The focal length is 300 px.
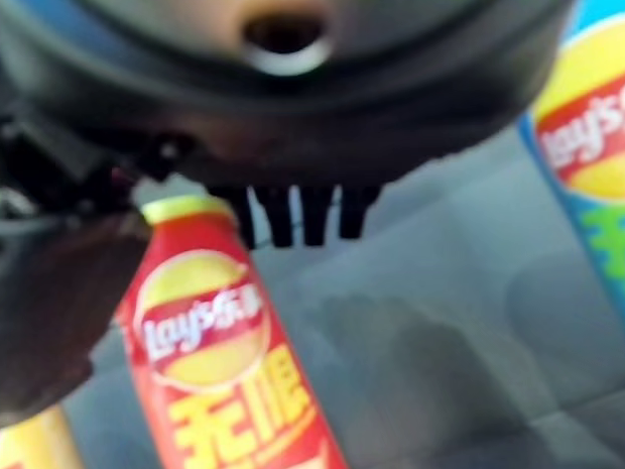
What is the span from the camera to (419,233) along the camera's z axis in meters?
0.220

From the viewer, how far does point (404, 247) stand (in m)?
0.223

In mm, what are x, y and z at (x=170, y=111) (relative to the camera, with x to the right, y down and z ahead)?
(-22, -19, 48)

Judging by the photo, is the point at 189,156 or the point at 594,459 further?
the point at 594,459

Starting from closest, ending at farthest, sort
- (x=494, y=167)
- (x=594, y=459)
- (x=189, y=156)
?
(x=189, y=156) → (x=594, y=459) → (x=494, y=167)

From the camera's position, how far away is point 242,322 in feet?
0.361

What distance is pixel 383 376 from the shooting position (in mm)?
220

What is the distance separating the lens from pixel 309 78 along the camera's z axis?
0.045 meters

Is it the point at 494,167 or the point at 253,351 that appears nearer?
the point at 253,351

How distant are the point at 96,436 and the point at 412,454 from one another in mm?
307

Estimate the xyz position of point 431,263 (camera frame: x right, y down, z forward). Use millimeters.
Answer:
(85, 21, 216)

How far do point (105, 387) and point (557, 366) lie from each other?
0.385 m

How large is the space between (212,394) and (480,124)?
0.331ft

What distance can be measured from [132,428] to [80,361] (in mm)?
271

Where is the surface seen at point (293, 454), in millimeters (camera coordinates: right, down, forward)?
(-6, 69, 93)

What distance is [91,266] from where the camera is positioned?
6.5 cm

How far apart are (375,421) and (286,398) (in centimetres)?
15.5

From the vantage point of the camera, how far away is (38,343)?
70 millimetres

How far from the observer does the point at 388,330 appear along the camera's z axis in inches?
8.72

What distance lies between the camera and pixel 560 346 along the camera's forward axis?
7.45 inches

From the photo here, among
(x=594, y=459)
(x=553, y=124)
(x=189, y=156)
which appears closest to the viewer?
(x=189, y=156)

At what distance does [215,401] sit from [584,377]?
22.2 cm

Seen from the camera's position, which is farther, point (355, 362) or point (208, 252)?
point (355, 362)
